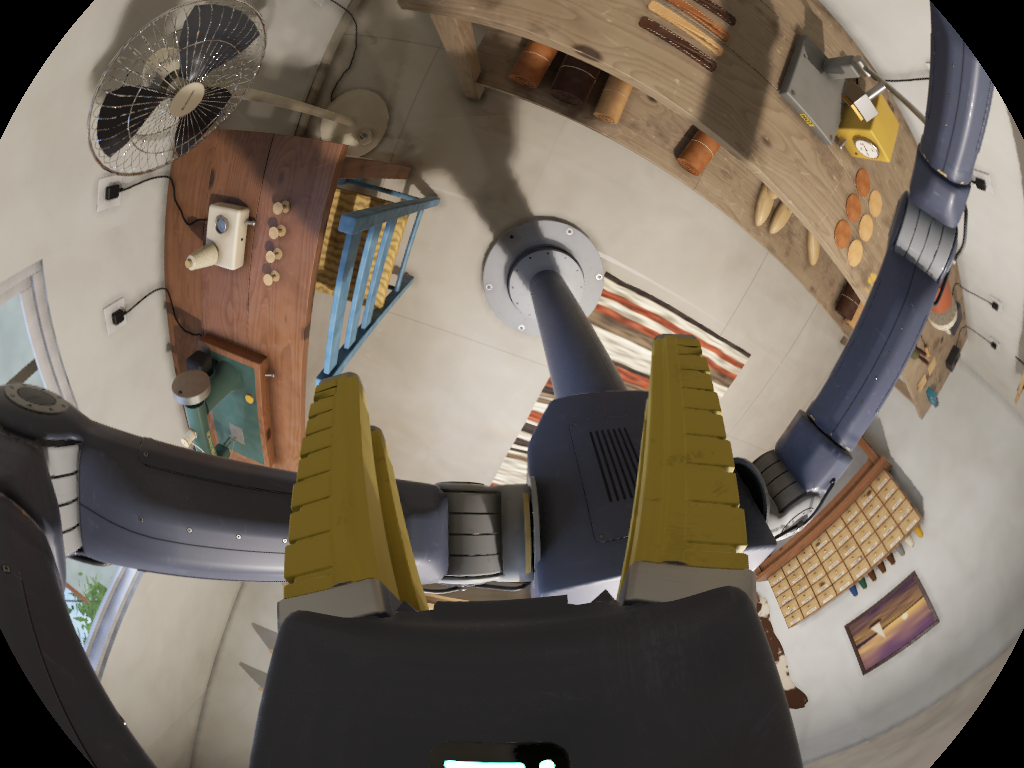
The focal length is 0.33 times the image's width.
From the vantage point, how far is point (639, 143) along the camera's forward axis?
0.95 metres

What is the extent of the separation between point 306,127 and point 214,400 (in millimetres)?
1242

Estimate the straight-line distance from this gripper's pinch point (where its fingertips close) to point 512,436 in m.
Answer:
1.86

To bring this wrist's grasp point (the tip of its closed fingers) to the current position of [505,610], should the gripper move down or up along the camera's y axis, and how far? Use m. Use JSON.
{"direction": "down", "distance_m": 0.035}

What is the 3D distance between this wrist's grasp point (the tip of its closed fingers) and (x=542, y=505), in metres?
0.27

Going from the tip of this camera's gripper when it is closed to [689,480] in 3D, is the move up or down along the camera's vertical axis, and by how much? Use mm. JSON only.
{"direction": "down", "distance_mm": 17}

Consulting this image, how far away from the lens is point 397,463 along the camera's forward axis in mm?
2094

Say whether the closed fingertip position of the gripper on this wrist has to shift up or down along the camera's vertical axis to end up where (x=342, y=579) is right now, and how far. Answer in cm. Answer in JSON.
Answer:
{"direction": "down", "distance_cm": 3.6}

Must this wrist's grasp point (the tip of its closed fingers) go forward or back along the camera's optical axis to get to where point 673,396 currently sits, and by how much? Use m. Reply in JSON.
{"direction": "back", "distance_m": 0.052}

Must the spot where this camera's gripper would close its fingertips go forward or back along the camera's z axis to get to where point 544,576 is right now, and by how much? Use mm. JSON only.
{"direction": "forward", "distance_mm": 156}

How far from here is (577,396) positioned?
0.53 m

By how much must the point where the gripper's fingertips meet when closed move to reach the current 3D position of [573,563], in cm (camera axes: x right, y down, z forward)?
(6.3, 17.3, 15.6)

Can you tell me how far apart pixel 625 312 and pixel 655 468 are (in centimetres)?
163.1

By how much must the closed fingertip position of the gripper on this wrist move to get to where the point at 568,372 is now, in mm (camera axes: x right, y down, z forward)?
(115, -28, 534)

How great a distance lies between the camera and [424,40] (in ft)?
2.84

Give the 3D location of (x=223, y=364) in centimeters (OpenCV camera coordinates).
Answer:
(-84.2, -5.7, 74.8)

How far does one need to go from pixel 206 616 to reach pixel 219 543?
221.5 cm

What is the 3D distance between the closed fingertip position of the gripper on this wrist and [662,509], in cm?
9.2

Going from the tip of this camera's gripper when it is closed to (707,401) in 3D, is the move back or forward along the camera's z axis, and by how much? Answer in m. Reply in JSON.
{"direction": "back", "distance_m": 0.057}

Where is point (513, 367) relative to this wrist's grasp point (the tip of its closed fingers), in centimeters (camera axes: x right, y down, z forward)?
(0.9, -8.8, 158.6)
